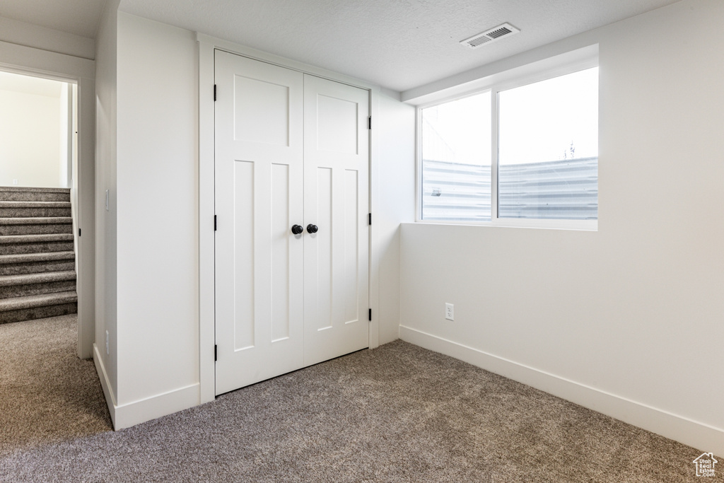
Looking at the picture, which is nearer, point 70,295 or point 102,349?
point 102,349

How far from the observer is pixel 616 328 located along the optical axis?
6.85 feet

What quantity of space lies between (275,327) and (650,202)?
7.43ft

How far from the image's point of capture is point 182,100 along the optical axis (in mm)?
2127

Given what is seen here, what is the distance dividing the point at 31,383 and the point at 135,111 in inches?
75.1

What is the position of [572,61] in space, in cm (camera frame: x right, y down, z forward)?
(128, -109, 234)

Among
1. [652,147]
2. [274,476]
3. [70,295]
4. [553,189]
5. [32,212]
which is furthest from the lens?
[32,212]

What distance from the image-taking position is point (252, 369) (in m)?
2.47

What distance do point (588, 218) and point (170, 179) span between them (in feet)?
7.95

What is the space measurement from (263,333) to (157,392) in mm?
664

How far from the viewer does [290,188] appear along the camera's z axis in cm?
260

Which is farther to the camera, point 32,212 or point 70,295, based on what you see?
point 32,212

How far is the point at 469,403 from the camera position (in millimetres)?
2234

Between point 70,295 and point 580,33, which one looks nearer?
point 580,33

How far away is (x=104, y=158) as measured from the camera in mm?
2320

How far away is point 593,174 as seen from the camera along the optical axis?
7.53 feet

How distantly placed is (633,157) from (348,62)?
179cm

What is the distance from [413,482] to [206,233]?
1.65 m

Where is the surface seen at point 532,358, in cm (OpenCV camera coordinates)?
(109, 75, 247)

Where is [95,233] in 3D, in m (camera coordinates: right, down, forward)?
(-1.92, -0.06, 2.79)

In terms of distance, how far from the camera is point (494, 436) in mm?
1899

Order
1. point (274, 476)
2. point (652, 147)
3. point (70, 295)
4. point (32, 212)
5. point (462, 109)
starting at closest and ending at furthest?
point (274, 476) → point (652, 147) → point (462, 109) → point (70, 295) → point (32, 212)

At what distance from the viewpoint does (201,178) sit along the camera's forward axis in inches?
86.6
